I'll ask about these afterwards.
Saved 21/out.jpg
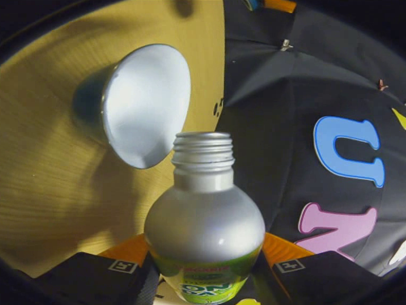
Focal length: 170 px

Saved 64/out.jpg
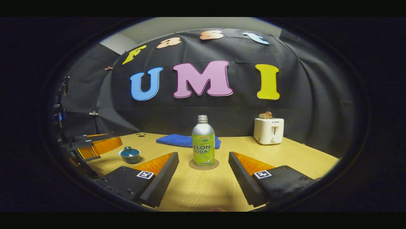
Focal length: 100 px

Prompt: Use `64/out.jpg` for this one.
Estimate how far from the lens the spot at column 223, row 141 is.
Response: about 56.6 centimeters

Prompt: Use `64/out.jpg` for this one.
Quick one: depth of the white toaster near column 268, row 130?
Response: about 40.3 centimeters

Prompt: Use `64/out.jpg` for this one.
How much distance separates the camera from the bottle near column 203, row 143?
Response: about 26.7 centimeters

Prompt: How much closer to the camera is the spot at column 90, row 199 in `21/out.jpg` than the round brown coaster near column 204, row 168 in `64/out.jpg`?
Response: 16.4 centimeters

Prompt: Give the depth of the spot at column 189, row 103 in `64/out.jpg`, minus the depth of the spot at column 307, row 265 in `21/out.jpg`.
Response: 55.7 centimeters

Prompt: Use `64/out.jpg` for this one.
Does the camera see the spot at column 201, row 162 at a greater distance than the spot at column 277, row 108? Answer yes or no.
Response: no

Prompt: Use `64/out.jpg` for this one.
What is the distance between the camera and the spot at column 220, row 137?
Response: about 64.3 centimeters

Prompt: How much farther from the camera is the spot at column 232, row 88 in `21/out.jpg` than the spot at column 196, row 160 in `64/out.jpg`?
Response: 27.4 centimeters

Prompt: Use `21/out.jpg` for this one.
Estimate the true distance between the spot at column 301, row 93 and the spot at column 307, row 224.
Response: about 46.9 centimeters

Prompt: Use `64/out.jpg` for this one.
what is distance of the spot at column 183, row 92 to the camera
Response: about 60.0 centimeters

